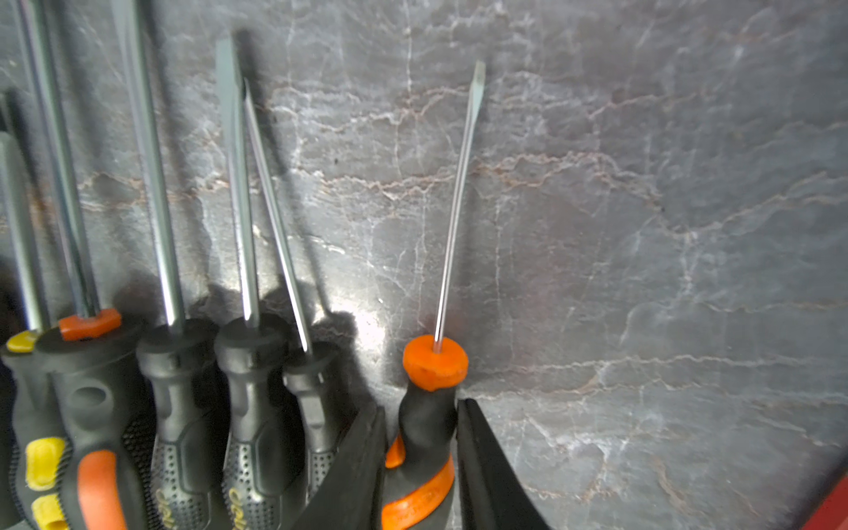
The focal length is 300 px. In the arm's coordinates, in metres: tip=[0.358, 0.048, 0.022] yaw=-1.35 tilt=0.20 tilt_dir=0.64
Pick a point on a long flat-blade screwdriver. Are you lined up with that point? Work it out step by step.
Long flat-blade screwdriver: pixel (175, 352)
Spot straight below the gripper: (419, 425)
Offset right in the image ~ -0.076 m
Offset up in the image ~ 0.023 m
Image right, in the arm's axes = (cos(yaw), sin(yaw)) = (cos(-1.35), sin(-1.35)) = (0.219, -0.976)
Image up, in the arm's axes = (-sin(yaw), cos(yaw)) = (0.976, 0.219)
Move = offset right * image right + offset up * image up = -0.076 * (0.219, -0.976) + 0.023 * (0.976, 0.219) = (0.006, 0.079) m
Goal = tip + move = (0.358, 0.048) + (0.006, 0.079) = (0.364, 0.127) m
Distance to move = sqrt(0.006**2 + 0.079**2) = 0.079 m
Lined up (within 0.02 m)? 0.079 >= 0.02, so no
